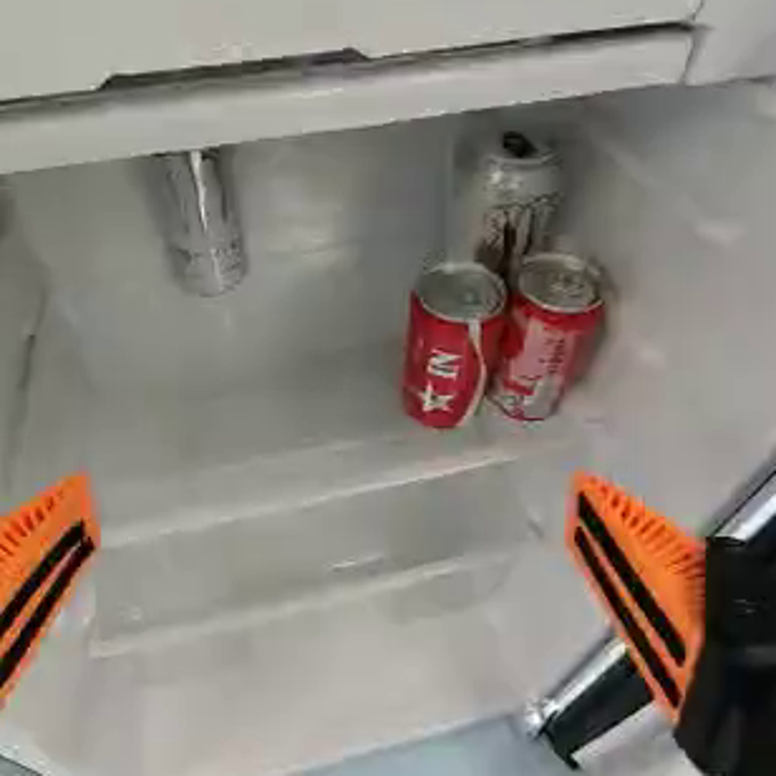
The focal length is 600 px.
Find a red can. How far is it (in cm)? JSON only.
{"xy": [457, 303], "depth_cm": 34.5}
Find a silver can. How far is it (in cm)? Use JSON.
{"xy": [205, 240], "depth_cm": 46.1}
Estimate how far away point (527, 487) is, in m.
0.53
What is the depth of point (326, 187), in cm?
51.4
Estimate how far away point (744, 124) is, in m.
0.26
